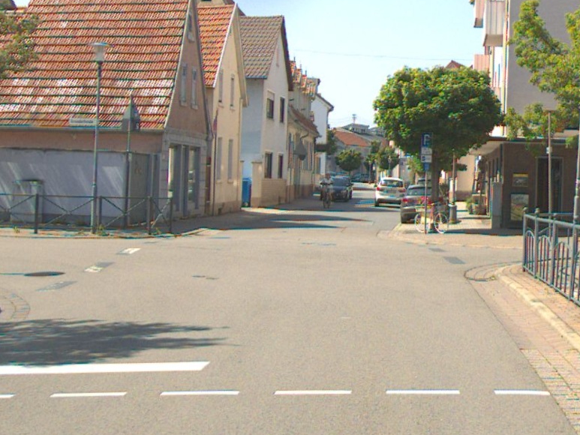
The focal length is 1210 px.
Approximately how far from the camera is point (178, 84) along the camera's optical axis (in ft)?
130

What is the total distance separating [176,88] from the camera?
39172 mm

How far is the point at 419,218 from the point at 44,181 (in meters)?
11.6

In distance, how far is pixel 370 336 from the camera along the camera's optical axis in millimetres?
11766

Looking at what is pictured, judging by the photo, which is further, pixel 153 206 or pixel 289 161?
pixel 289 161

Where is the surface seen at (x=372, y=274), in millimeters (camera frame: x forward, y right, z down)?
(20067, 1362, 899)

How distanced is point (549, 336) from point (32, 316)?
21.0 feet

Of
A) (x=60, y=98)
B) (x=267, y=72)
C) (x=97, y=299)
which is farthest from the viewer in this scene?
(x=267, y=72)

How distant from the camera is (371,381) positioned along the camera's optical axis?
8834 millimetres

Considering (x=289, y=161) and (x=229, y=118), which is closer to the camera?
(x=229, y=118)

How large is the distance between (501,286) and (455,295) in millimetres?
2504

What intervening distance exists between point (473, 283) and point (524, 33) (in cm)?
1828

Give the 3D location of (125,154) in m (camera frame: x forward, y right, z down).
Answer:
(33.98, -4.43, -1.64)

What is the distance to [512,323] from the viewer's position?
498 inches

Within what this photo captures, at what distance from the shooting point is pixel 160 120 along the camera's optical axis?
38.2 meters

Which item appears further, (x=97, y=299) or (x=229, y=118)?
(x=229, y=118)

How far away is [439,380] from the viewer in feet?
28.8

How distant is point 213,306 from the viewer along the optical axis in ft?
50.0

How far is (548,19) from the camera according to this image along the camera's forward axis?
39523mm

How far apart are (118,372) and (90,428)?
7.74ft

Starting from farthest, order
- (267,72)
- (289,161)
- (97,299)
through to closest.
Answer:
1. (289,161)
2. (267,72)
3. (97,299)

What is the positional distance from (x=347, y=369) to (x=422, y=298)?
647 centimetres

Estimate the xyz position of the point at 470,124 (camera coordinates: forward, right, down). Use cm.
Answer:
(3706, 556, -272)
